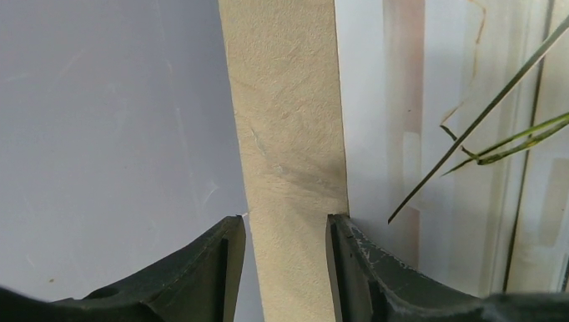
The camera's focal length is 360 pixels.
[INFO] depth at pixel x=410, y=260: 128 millimetres.
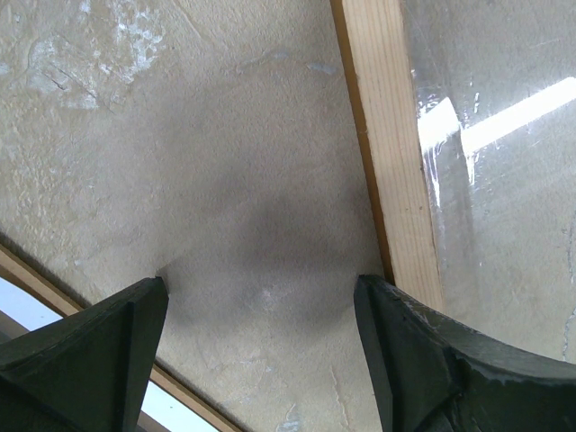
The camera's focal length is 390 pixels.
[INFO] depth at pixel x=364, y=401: 174 millimetres.
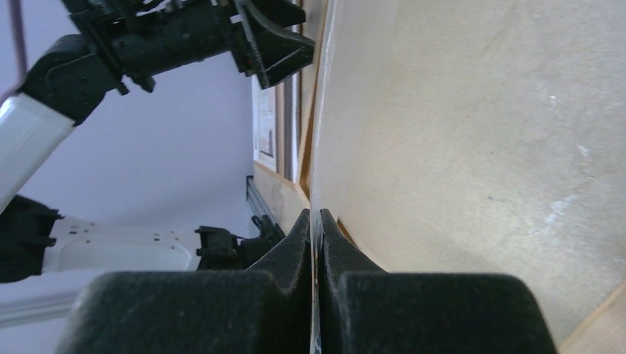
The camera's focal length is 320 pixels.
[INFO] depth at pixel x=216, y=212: 846 millimetres.
